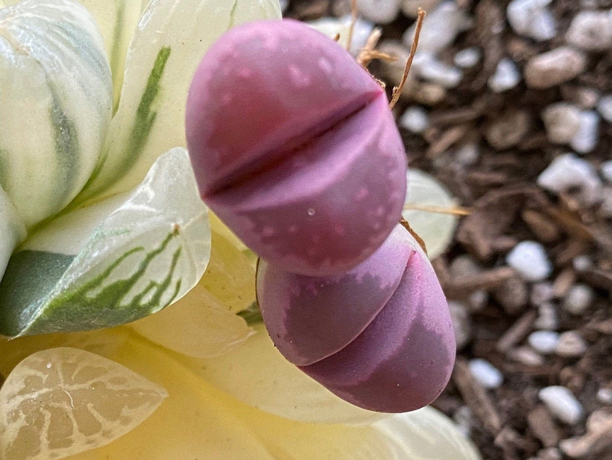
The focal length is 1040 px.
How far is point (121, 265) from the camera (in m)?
0.10
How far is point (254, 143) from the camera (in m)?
0.09
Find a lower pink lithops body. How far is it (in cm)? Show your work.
Position in the image: (381, 337)
Endpoints: (258, 298), (454, 352)
Size in pixels = sqrt((454 - 258)**2 + (352 - 298)**2) = 203 px
Physical size ~ 2.0 cm
Depth = focal length * physical size / size in pixels = 1040 * 2.0 / 203 = 10.2 cm
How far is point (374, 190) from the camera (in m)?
0.09
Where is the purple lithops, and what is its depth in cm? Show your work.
Position in the image: (321, 211)
Endpoints: (243, 26), (406, 409)
Size in pixels = sqrt((406 - 243)**2 + (409 - 26)**2) = 416 px
Physical size ~ 3.6 cm
Depth = focal length * physical size / size in pixels = 1040 * 3.6 / 416 = 9.0 cm
